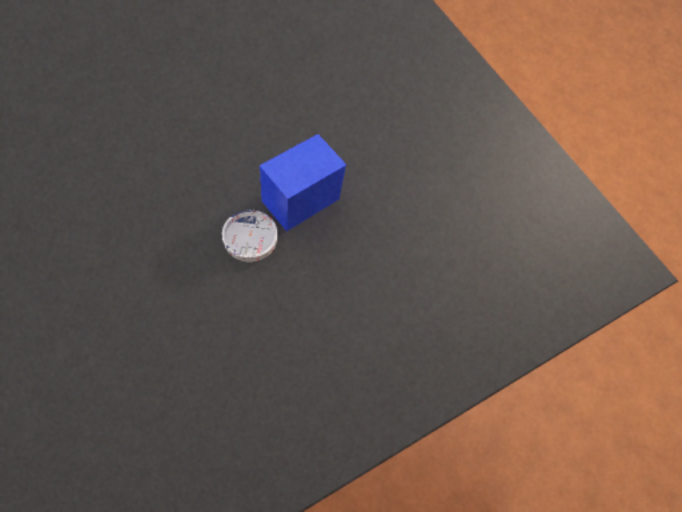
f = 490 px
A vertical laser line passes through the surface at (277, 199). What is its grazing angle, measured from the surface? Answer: 1 deg
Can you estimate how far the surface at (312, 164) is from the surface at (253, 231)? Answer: 86 millimeters
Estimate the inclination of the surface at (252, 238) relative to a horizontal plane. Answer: 0 deg
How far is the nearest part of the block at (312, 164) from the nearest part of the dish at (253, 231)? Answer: 7 millimeters
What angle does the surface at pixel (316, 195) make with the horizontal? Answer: 90 deg
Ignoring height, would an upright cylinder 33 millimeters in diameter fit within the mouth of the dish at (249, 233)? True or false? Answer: True
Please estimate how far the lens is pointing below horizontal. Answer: 62 deg
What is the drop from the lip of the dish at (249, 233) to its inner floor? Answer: 8 millimeters
